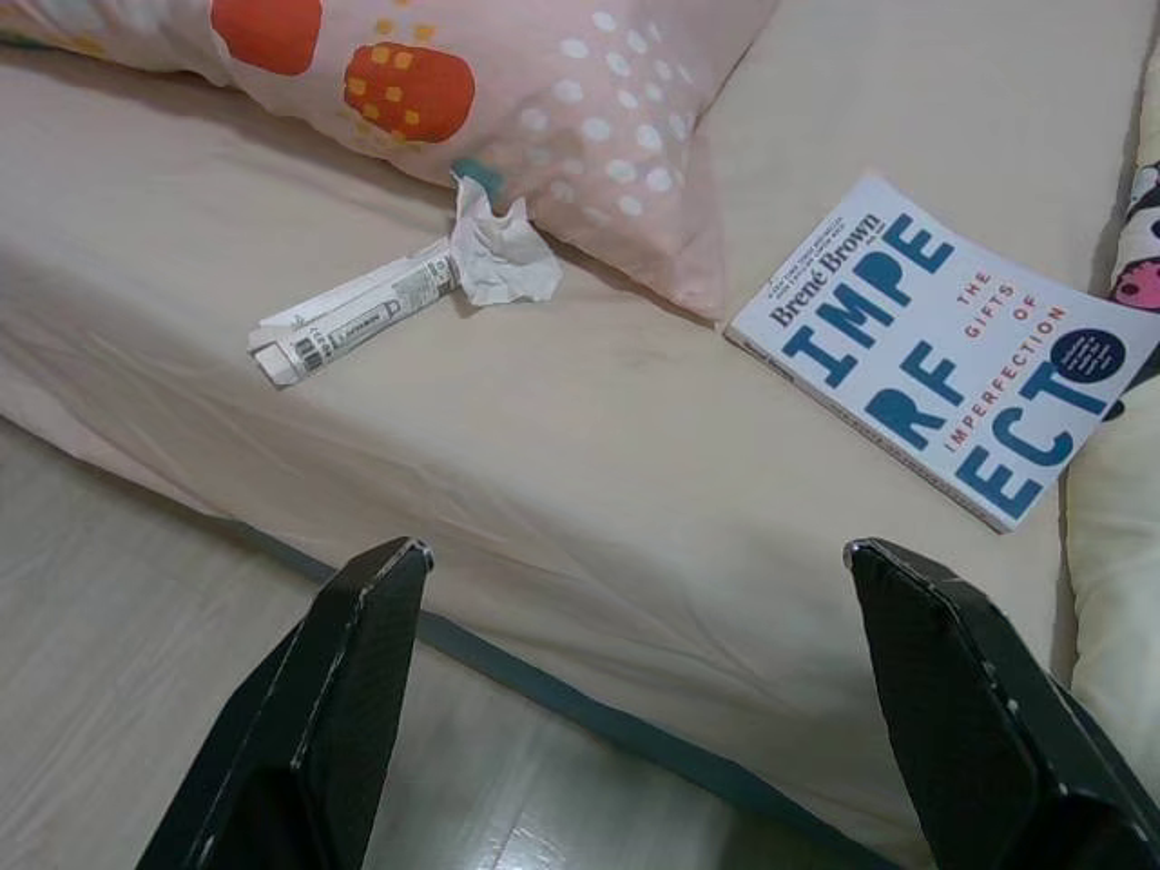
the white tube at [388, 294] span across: 3.5 centimeters.
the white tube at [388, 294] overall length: 12.7 centimeters.
